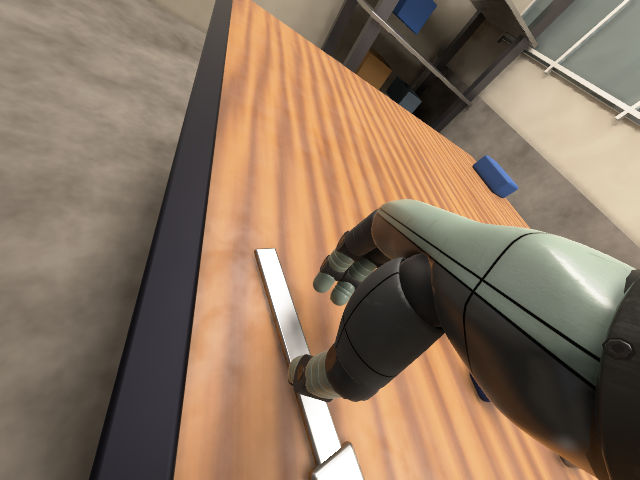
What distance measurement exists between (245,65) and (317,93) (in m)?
0.212

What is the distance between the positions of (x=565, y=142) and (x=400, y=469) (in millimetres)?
2445

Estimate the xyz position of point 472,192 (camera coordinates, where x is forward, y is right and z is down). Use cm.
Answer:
(100.0, 64.4, -20.1)

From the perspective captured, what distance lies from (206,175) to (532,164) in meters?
2.394

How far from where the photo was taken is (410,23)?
6.591 feet

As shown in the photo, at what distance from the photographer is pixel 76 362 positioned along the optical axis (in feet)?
2.262

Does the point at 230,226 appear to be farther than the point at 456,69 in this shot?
No

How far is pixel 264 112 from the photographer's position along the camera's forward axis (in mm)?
441

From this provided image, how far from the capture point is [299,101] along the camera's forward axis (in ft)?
1.824

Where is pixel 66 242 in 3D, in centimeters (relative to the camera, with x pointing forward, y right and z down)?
(83.1, -88.9, 0.9)

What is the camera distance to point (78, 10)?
1.514m

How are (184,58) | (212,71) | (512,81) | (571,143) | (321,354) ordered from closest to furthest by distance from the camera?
1. (321,354)
2. (212,71)
3. (571,143)
4. (184,58)
5. (512,81)

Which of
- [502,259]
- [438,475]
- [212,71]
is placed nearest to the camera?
[502,259]

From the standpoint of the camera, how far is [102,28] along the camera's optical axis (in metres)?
1.541

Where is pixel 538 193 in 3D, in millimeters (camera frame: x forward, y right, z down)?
(1753, 1618, -344)

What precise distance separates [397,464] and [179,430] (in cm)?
19.4

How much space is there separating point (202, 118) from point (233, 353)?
29.9 cm

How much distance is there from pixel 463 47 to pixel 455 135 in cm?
104.0

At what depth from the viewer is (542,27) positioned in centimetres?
188.7

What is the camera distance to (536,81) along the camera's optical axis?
6.331ft

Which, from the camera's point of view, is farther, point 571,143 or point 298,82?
point 571,143

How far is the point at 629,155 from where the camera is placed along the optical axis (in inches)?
57.22

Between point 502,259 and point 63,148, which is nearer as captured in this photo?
point 502,259
